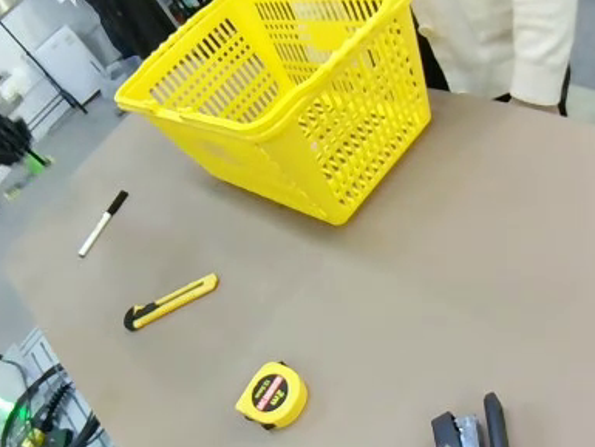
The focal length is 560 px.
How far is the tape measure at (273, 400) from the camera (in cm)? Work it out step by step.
Real span ≈ 5.8 cm
Edges: (258, 423), (292, 372)
Apparent span = √((292 - 258)² + (423 - 372)²) = 61 px
Distance from the camera = focal length · real span / apparent span = 560 · 5.8 / 61 = 53.2 cm
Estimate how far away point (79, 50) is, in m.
3.985
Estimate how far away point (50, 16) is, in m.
3.746
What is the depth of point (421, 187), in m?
0.598
